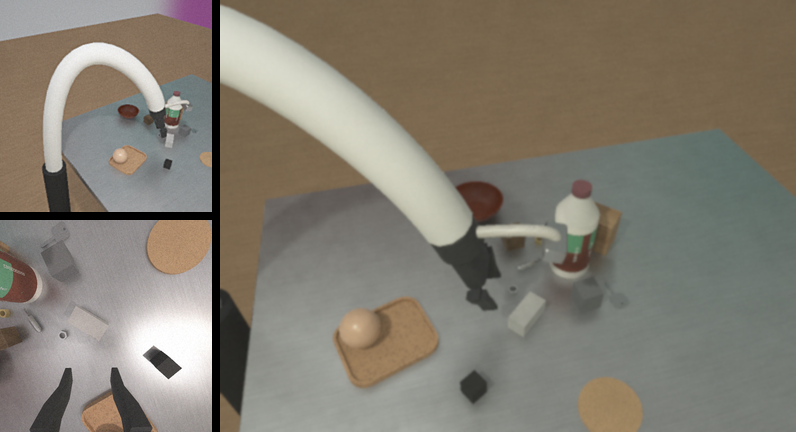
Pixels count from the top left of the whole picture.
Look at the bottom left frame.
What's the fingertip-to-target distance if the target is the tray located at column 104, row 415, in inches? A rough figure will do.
about 6 in
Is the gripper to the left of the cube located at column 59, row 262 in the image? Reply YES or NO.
NO
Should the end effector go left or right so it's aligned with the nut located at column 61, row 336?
left
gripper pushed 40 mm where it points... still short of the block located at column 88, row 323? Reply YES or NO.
YES
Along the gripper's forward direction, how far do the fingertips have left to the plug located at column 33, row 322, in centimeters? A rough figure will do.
about 10 cm
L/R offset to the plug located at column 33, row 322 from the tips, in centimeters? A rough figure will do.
left 11 cm
